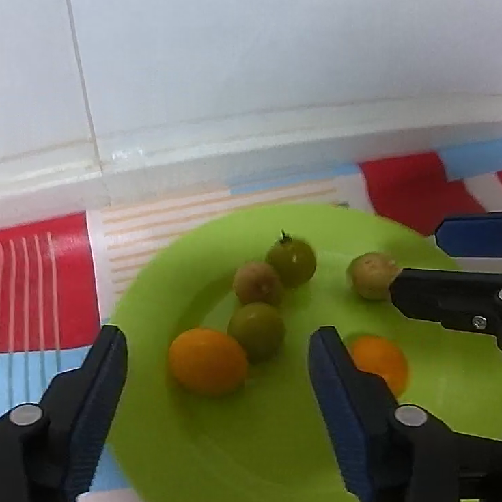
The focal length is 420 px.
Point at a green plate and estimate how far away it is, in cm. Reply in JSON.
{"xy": [240, 472], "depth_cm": 16.4}
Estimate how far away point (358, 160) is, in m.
0.31
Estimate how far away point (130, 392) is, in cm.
18.3
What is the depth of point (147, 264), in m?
0.24
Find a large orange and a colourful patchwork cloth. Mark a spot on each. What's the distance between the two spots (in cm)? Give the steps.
Large orange: pixel (209, 361), depth: about 18.2 cm
Colourful patchwork cloth: pixel (46, 281), depth: about 24.5 cm
Offset in the image plane: about 10.7 cm
Depth offset = 24.5 - 18.2 = 6.3 cm
Distance = sqrt(offset in the image plane^2 + depth offset^2) = sqrt(10.7^2 + 6.3^2) = 12.4 cm
